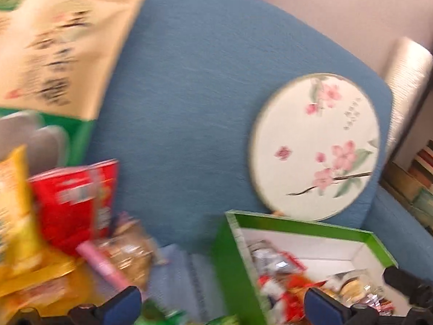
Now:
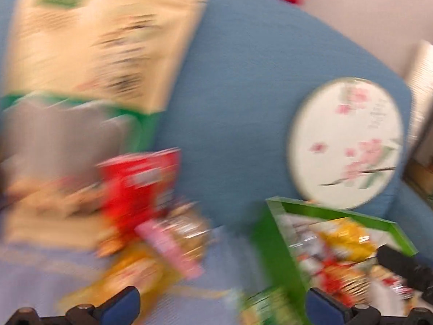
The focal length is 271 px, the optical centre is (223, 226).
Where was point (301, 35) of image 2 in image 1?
[264, 28]
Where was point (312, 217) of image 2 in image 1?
[278, 231]
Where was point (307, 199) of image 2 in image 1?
[271, 211]
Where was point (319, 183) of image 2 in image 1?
[284, 193]
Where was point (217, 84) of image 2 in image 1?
[165, 84]
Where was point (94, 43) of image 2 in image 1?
[25, 46]
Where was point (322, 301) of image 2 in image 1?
on the gripper
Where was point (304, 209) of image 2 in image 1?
[269, 222]
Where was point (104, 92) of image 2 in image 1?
[35, 99]
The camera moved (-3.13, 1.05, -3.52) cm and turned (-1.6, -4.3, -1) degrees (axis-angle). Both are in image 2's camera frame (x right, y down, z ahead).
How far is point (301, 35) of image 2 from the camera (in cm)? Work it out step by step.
Match in image 1: (264, 28)
Lens distortion: too large to triangulate
Depth ~ 28.2 cm
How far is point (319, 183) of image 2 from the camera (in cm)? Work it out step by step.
Match in image 1: (284, 193)
Lens distortion: too large to triangulate
Depth ~ 36.2 cm
